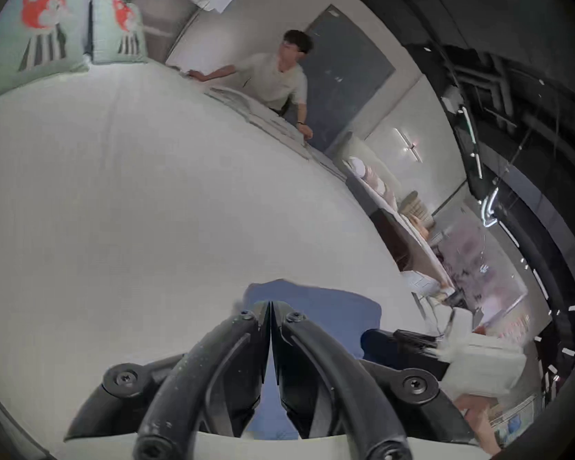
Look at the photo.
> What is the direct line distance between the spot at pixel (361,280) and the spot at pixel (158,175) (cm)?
47.2 centimeters
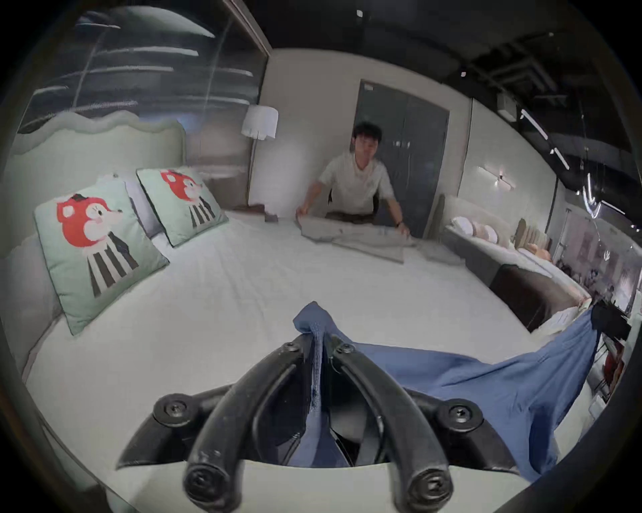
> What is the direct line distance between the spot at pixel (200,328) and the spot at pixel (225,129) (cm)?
208.8 centimeters
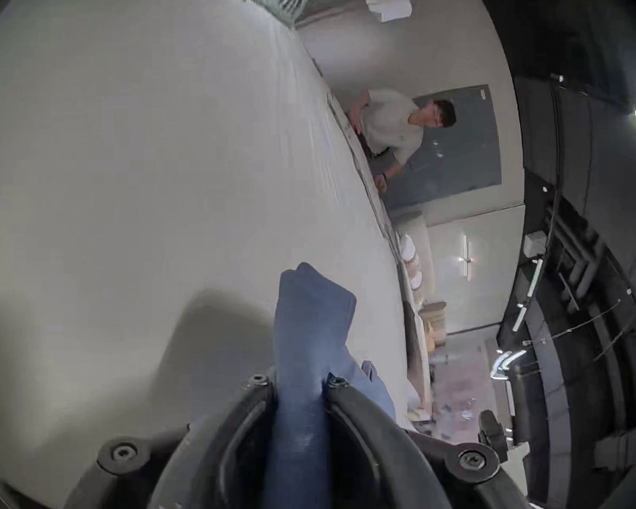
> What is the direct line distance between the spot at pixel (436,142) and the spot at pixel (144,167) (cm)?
317.9 centimeters
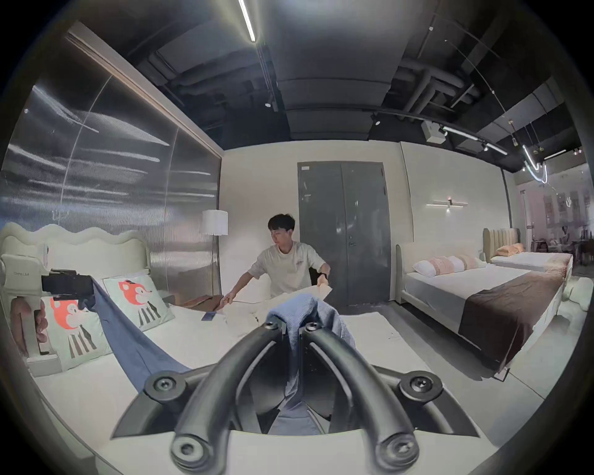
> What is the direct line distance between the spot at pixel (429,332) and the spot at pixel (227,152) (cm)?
407.3 centimeters
